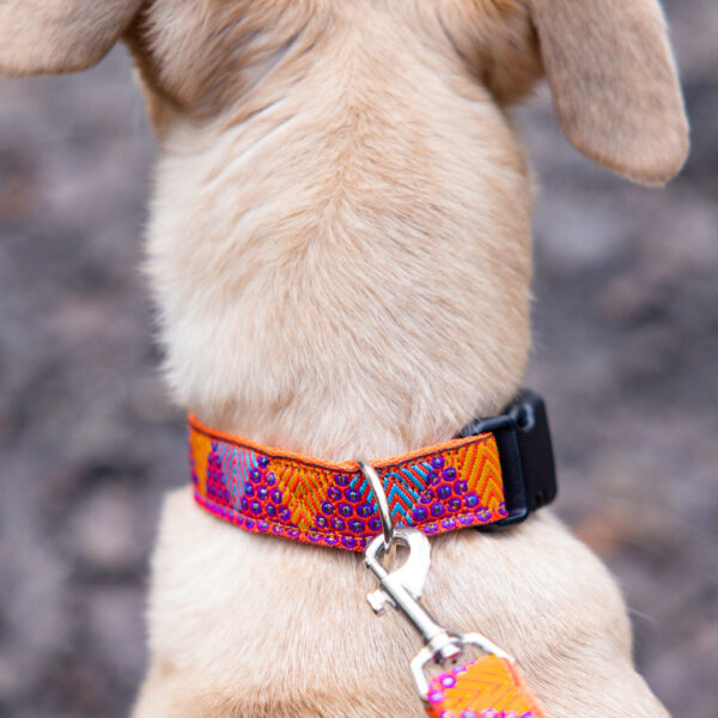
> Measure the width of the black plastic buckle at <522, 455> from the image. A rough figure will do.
0.04 m.
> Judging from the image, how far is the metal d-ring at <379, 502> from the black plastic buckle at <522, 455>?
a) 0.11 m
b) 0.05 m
b
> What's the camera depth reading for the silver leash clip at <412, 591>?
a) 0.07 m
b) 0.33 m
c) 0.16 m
b
